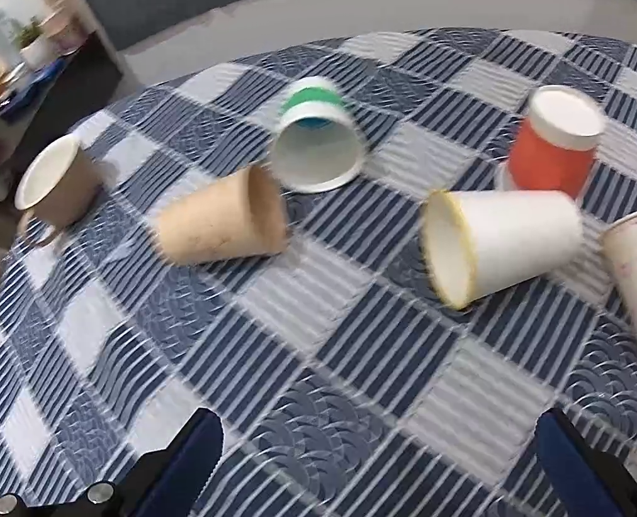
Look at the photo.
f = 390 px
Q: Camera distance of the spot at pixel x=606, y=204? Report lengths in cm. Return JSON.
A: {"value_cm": 25.4}
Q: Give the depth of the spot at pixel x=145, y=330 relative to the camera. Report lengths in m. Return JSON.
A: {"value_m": 0.290}
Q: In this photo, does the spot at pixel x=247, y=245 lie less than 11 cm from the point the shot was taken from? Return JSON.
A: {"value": false}
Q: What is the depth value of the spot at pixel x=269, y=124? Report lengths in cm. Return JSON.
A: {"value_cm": 37.3}
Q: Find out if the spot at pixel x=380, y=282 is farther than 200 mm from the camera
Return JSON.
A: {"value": true}
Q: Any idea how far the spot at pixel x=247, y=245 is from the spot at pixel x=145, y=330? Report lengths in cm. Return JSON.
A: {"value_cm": 11.8}
